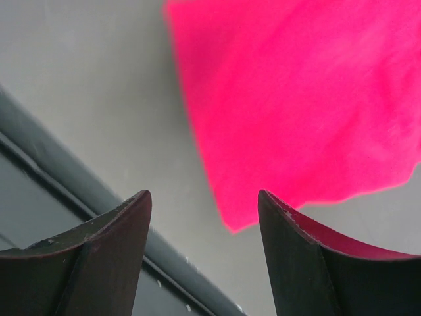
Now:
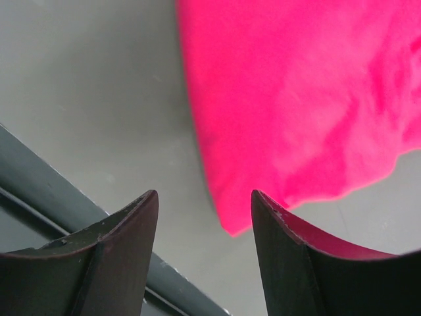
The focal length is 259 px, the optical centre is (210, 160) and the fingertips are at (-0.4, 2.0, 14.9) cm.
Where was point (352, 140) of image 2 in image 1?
[356, 145]
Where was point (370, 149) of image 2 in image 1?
[377, 154]
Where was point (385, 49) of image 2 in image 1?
[390, 49]
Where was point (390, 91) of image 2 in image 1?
[399, 94]
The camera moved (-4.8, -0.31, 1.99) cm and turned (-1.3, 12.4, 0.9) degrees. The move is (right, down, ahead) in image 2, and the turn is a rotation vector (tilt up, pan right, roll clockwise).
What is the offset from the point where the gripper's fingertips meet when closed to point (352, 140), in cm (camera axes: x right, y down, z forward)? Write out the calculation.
Match in image 1: (356, 145)
Lens distortion: small
Without the rotation = (356, 145) rotated by (1.3, -12.4, -0.9) degrees = (289, 139)
Parallax in x = 289 - 352 = -63 px
Pixels from centre = 289 - 210 = 79 px
Depth = (focal length * move right - pixels from centre * move ahead) / parallax = (259 * (-4.8) - 79 * 1.99) / (-63) = (-1243.2 - 157.21) / (-63) = -1400.41 / (-63) = 22.2 cm
Right of the camera = (x - centre x) * depth / focal length = (352 - 210) * 22.2 / 259 = 12.2 cm
Down from the camera = (y - centre y) * depth / focal length = (140 - 160) * 22.2 / 259 = -1.7 cm
Offset = (right, down, depth) - fingertips = (12.2, -1.7, 22.2) - (-0.4, 2.0, 14.9) = (12.6, -3.7, 7.3) cm
Would closing now pinch that exact spot? no
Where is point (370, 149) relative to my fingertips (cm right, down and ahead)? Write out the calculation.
Match in image 1: (377, 154)
Lens distortion: small
Without the rotation = (377, 154) rotated by (1.3, -12.4, -0.9) degrees = (306, 147)
Parallax in x = 306 - 370 = -64 px
Pixels from centre = 306 - 210 = 96 px
Depth = (focal length * move right - pixels from centre * move ahead) / parallax = (259 * (-4.8) - 96 * 1.99) / (-64) = (-1243.2 - 191.04) / (-64) = -1434.24 / (-64) = 22.4 cm
Right of the camera = (x - centre x) * depth / focal length = (370 - 210) * 22.4 / 259 = 13.8 cm
Down from the camera = (y - centre y) * depth / focal length = (149 - 160) * 22.4 / 259 = -1.0 cm
Offset = (right, down, depth) - fingertips = (13.8, -1.0, 22.4) - (-0.4, 2.0, 14.9) = (14.2, -3.0, 7.5) cm
Would closing now pinch that exact spot? no
